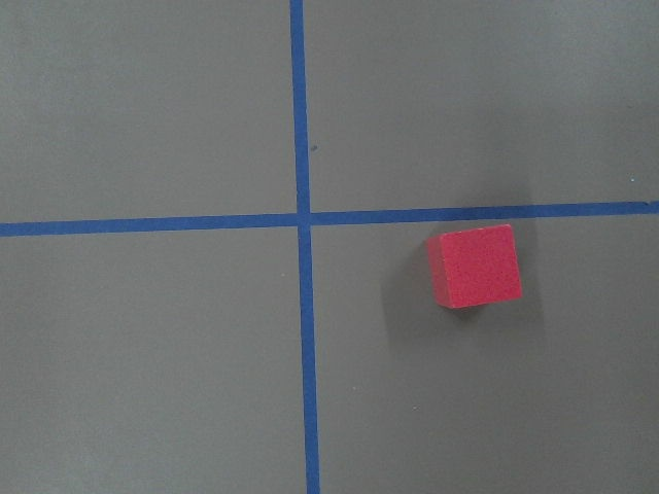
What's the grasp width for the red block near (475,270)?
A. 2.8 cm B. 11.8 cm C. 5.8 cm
C.
